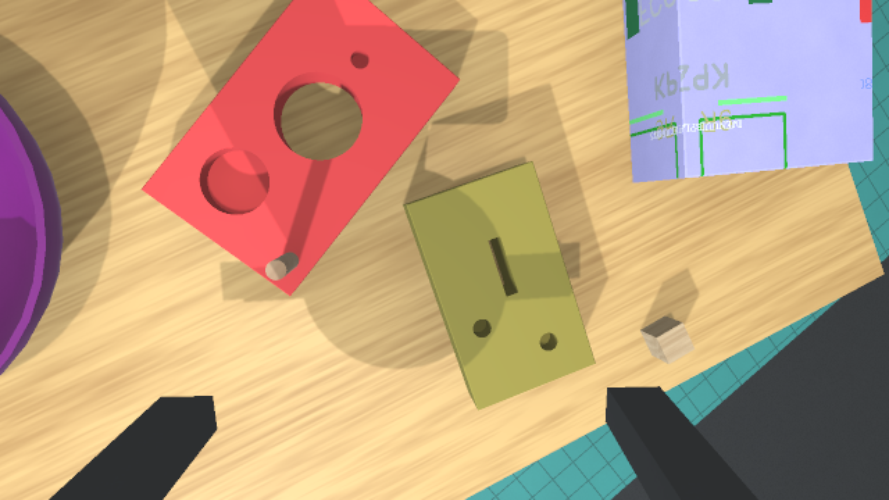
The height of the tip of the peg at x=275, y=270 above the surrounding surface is 3.7 centimetres.
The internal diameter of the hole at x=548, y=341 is 1.0 centimetres.
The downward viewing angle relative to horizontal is 80 deg.
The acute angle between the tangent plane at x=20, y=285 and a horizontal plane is 34 deg.
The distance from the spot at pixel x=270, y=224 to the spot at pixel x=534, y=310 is 13.6 centimetres.
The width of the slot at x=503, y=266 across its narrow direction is 0.6 centimetres.
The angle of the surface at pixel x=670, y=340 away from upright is 89 deg.
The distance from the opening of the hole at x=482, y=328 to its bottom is 1.1 centimetres.
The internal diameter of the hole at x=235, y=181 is 3.1 centimetres.
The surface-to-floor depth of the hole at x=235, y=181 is 1.2 centimetres.
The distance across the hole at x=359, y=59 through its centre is 0.9 centimetres.
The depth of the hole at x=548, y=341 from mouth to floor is 1.1 centimetres.
